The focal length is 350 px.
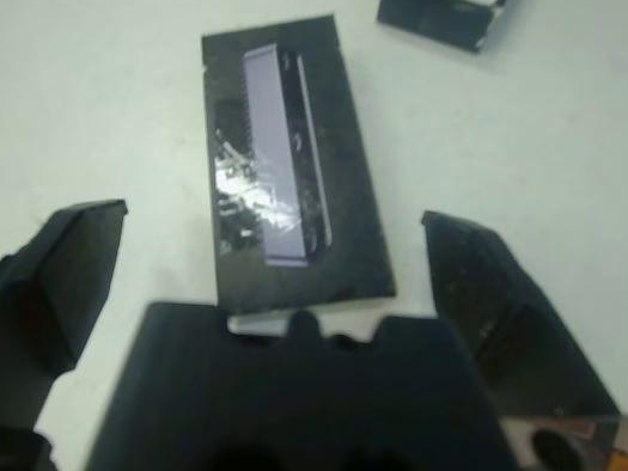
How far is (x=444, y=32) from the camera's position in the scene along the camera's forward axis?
16.8cm

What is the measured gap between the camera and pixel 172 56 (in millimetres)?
184

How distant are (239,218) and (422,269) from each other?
0.071 meters

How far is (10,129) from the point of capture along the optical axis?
0.174 m

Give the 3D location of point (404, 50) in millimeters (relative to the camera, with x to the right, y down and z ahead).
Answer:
(42, -87, 175)

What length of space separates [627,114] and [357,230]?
13.0cm

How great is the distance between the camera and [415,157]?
0.505ft

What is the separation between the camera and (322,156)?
12.6 cm

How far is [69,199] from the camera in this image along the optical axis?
0.157 m

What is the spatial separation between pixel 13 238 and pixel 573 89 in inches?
10.16

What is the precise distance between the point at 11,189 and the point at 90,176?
43 mm

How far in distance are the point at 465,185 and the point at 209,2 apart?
0.169 meters

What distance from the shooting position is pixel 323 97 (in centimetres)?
13.5

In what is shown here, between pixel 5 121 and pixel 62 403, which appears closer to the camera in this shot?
pixel 62 403

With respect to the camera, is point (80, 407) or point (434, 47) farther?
point (434, 47)

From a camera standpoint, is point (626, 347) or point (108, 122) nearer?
point (626, 347)

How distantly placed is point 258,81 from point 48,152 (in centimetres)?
11.9

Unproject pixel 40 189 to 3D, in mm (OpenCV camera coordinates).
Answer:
(-134, -23, 160)

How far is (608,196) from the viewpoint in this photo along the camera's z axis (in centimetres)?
14.3

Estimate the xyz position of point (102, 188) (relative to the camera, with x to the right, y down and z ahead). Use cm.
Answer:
(-10.0, -2.3, 15.8)

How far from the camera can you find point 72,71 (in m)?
0.185
